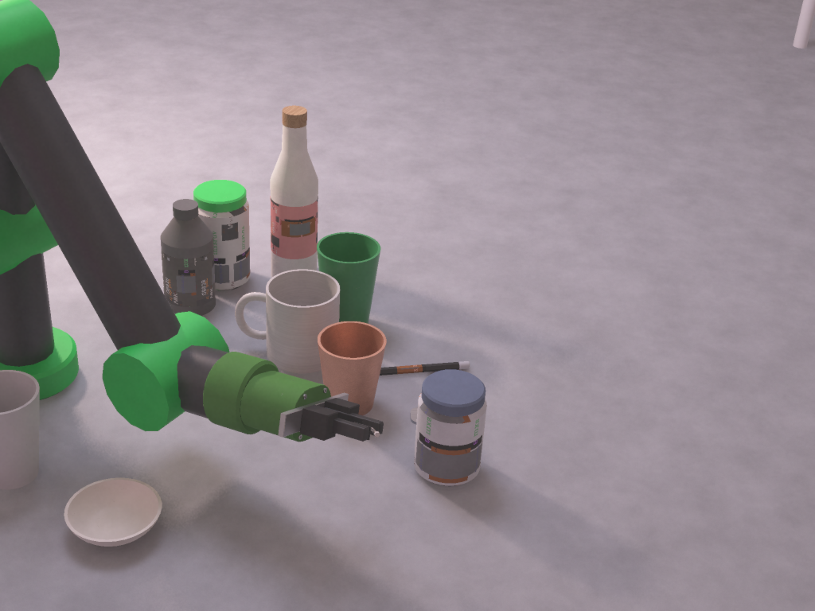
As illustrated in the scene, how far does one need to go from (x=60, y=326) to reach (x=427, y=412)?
0.510 metres

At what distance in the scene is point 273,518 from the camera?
1.164 m

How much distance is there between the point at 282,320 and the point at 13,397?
30.5 cm

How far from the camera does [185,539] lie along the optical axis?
3.713ft

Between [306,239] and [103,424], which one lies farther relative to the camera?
[306,239]

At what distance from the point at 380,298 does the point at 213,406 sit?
0.450 meters

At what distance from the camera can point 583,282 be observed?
1585mm

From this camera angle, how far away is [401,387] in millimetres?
1360

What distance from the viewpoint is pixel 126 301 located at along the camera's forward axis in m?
1.134

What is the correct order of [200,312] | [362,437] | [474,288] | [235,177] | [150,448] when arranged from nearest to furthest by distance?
[362,437] → [150,448] → [200,312] → [474,288] → [235,177]

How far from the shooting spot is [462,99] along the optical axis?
2.110m

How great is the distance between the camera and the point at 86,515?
1.143m

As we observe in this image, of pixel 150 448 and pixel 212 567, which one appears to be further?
pixel 150 448

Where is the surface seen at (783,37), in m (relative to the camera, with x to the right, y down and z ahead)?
(0.791, -0.563, 2.499)

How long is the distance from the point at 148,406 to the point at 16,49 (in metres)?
0.357

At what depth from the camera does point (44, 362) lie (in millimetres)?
1305

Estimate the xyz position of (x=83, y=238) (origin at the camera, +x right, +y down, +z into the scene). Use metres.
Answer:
(-0.307, -0.064, 1.126)
